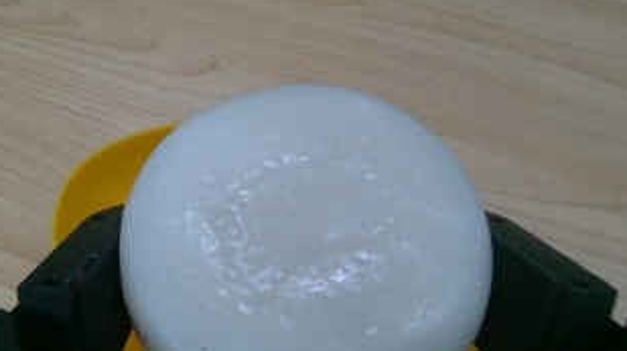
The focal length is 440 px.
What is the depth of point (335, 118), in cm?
8.1
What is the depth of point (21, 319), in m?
0.066
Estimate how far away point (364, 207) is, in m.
0.073
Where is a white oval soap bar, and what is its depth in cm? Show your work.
Position in the image: (307, 246)
Edges: (122, 261), (490, 261)
Span in the image = 490 - 122 = 368 px
Real span ≈ 6.2 cm
Distance from the camera = focal length * real span / span in the image = 440 * 6.2 / 368 = 7.4 cm
